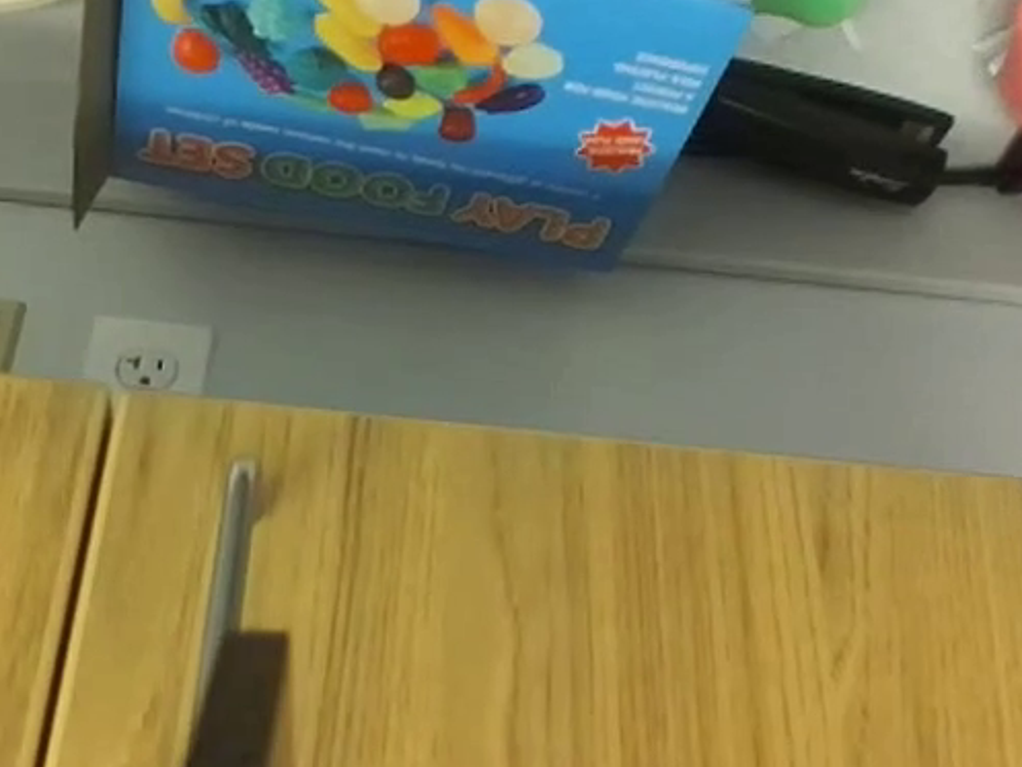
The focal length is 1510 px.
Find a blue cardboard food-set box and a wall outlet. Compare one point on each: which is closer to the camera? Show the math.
Blue cardboard food-set box: pixel (420, 7), depth ≈ 68.3 cm
Wall outlet: pixel (147, 356), depth ≈ 84.3 cm
Comparison: 68.3 < 84.3
Closer to the camera: blue cardboard food-set box
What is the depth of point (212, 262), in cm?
87.8
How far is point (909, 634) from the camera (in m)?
0.373
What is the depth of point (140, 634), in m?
0.357
